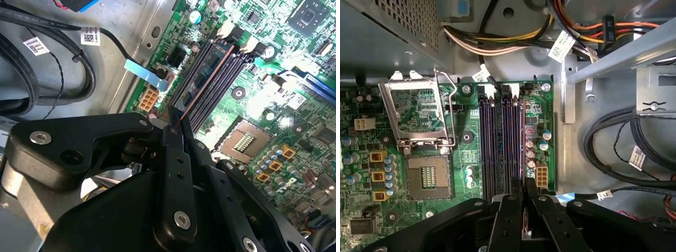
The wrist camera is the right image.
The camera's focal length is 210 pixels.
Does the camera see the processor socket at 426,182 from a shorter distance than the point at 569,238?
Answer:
no
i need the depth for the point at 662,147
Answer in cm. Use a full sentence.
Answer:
From where the picture was taken, the point at 662,147 is about 20.4cm away.
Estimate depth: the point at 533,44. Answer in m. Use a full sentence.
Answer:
The camera sees the point at 533,44 at a depth of 0.183m.
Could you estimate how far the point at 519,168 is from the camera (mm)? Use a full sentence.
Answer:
In camera coordinates, the point at 519,168 has a depth of 185mm.
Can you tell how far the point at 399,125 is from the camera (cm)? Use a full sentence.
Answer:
In camera coordinates, the point at 399,125 has a depth of 18.7cm.
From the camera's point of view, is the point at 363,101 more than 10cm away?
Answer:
yes
